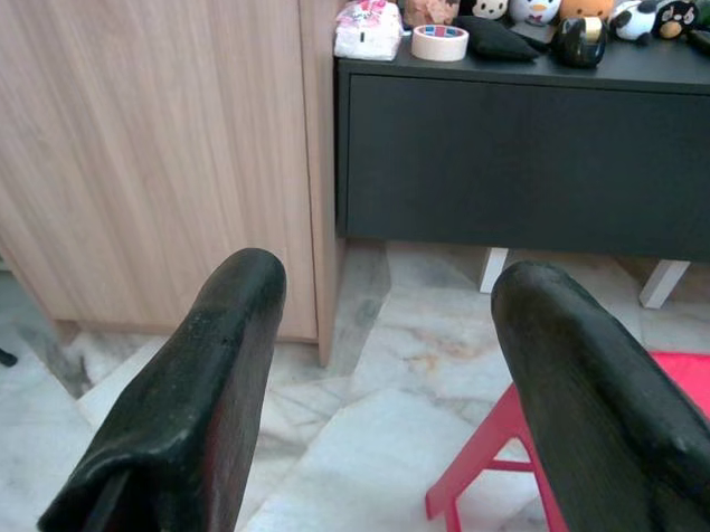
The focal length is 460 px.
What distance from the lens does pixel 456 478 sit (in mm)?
618

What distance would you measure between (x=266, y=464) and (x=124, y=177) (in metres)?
0.526

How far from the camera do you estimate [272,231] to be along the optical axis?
71.7 centimetres

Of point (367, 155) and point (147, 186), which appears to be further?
point (367, 155)

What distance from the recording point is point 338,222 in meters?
0.901

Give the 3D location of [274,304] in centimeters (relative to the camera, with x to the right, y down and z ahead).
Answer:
(-1.8, 0.9, 10.1)

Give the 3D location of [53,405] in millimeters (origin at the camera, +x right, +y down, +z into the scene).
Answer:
(-573, 265, 863)

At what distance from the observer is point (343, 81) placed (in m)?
0.716

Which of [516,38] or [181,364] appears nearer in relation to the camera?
[181,364]

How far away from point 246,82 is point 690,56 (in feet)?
2.551

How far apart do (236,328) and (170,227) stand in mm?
712

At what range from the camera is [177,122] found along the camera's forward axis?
60.2 centimetres

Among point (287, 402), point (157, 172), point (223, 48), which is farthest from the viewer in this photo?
point (287, 402)

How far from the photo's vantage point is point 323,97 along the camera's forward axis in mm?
653

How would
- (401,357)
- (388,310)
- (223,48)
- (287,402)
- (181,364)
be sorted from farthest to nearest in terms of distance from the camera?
(388,310), (401,357), (287,402), (223,48), (181,364)

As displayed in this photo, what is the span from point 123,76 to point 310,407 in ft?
2.071

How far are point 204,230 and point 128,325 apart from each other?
0.327 meters

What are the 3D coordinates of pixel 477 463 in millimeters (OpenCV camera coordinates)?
(150, 240, 551)

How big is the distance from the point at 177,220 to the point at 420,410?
0.562 m

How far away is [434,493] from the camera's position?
0.716m

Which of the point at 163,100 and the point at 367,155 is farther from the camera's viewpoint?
the point at 367,155

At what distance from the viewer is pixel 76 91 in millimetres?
584

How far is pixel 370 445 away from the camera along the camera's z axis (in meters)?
0.823
